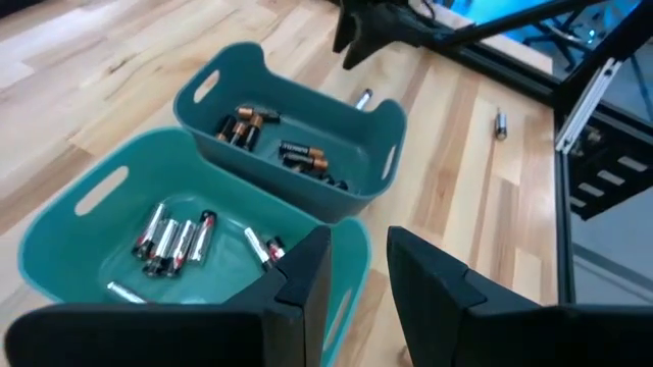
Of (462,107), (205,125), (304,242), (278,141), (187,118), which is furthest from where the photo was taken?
(462,107)

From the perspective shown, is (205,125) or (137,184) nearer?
(137,184)

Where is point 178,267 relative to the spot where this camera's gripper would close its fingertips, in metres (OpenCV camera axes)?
(-0.135, 0.048, 0.161)

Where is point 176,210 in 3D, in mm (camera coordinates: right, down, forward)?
(-141, 22, 303)

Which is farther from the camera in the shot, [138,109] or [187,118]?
[138,109]

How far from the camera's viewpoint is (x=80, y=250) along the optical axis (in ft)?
0.790

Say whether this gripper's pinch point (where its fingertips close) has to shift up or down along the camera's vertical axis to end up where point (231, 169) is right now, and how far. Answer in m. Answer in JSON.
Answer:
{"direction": "up", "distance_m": 0.034}

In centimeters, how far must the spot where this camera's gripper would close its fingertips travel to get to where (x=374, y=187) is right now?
23.1

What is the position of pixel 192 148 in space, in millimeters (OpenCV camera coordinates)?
(-115, -32, 277)

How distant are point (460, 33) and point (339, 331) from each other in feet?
1.766

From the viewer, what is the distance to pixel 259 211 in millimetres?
300

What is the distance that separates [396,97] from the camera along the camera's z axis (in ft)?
1.608

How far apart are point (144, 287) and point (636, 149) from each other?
759 mm

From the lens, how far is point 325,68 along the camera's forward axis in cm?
48.7

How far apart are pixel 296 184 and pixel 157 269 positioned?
0.132 metres

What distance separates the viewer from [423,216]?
0.378m

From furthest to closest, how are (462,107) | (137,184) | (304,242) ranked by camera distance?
(462,107)
(137,184)
(304,242)

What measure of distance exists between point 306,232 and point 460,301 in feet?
0.776

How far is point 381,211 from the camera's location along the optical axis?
14.46 inches

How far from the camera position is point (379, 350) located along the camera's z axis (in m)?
0.285

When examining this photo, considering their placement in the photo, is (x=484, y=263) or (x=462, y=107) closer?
(x=484, y=263)

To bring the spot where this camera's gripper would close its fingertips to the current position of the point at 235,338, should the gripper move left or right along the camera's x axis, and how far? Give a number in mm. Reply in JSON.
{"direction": "left", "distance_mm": 20}

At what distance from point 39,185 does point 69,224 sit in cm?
10.9

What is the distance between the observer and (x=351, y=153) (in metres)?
0.400

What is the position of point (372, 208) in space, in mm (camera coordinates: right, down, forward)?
(48, 25, 367)

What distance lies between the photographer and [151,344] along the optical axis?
3.5 centimetres

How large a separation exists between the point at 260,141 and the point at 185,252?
0.151 metres
